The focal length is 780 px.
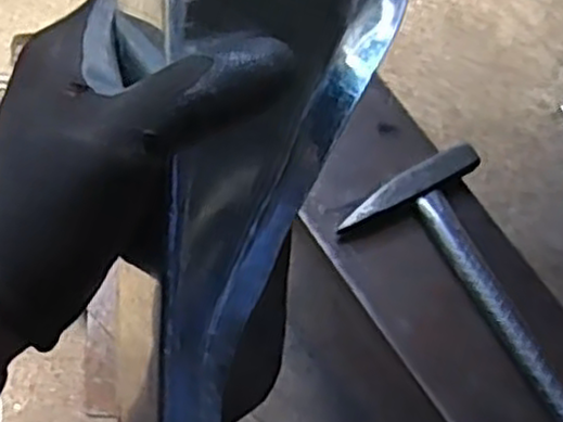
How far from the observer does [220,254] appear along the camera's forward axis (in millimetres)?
304

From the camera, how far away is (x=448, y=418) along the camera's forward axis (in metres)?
0.563

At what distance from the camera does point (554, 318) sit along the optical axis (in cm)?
58.3

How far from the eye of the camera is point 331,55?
0.915ft

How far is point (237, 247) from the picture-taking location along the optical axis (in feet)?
0.992

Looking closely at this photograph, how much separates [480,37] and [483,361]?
53.1 centimetres

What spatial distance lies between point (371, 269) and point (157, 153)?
14.44 inches

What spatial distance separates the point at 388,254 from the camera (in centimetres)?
59.9

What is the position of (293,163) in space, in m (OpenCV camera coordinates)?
(0.003, -0.016, 0.290)

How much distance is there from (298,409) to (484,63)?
0.468 m

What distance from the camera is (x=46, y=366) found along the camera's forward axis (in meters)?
0.800

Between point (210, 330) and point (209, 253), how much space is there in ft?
0.111

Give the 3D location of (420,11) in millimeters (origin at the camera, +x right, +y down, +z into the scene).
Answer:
(161, -233, 988)

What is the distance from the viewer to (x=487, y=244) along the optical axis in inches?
23.67

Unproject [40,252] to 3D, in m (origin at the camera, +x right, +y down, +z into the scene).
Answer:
(-0.081, 0.014, 0.252)

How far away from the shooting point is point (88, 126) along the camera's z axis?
25.2 centimetres
